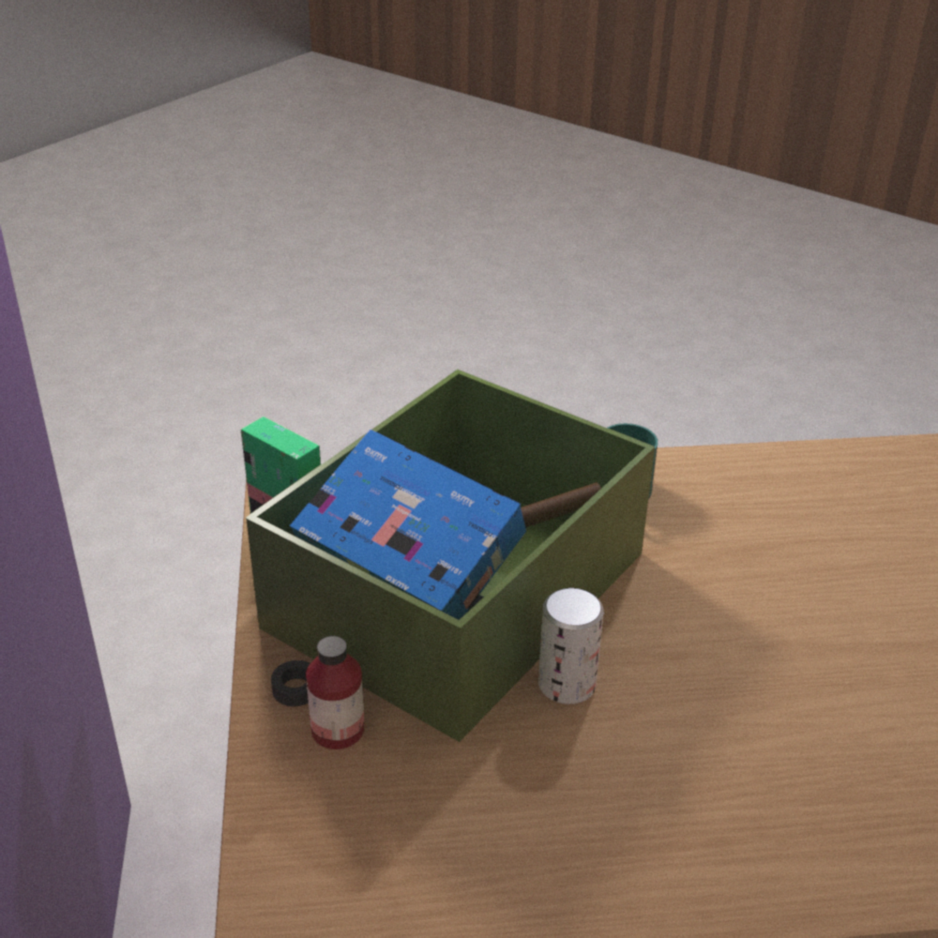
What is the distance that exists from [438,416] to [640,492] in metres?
0.293

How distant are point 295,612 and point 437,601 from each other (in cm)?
19.8

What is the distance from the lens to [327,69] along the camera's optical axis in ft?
17.410

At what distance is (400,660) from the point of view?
53.67 inches

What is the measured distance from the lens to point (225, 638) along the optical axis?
2.525 meters

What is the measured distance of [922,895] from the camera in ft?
4.005

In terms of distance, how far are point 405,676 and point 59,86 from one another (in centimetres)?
382.6

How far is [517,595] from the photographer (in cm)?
135.7

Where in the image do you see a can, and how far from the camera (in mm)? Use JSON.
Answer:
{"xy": [570, 645], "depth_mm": 1360}

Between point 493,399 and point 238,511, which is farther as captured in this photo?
point 238,511

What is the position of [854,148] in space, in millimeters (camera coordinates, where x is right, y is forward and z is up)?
(1286, 4185, 1067)

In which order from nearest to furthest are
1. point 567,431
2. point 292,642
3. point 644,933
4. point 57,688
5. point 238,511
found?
point 644,933
point 292,642
point 567,431
point 57,688
point 238,511

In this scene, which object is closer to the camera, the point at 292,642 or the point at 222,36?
the point at 292,642

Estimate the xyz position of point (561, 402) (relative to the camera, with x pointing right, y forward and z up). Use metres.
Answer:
(0.238, 3.241, 0.171)

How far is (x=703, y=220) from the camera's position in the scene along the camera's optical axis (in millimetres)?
4141

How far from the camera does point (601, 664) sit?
1.470m

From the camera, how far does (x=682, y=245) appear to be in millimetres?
3992

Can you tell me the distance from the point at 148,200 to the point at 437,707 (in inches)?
128.20
